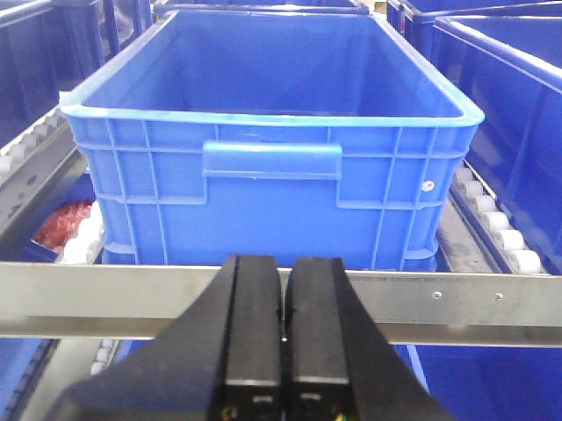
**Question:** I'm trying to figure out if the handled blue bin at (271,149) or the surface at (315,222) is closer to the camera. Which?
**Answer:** handled blue bin at (271,149)

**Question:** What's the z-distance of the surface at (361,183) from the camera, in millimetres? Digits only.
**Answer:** 350

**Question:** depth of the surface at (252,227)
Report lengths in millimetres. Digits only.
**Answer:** 375

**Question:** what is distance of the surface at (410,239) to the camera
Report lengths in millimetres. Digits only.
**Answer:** 383

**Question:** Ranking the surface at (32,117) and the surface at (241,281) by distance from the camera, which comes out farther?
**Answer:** surface at (32,117)

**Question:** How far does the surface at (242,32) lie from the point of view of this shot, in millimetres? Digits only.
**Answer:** 674

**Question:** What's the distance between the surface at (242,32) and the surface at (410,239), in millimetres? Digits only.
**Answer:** 444

